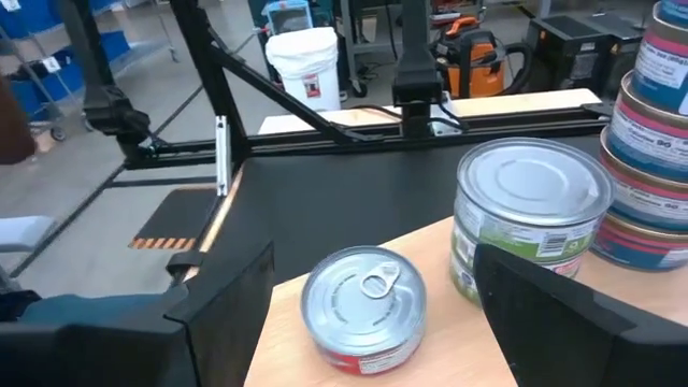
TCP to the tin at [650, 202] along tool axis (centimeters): 10.8
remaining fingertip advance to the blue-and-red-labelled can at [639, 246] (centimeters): 11.7
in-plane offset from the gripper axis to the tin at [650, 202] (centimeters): 18.5 to the right and 2.5 down
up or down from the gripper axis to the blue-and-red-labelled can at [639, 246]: down
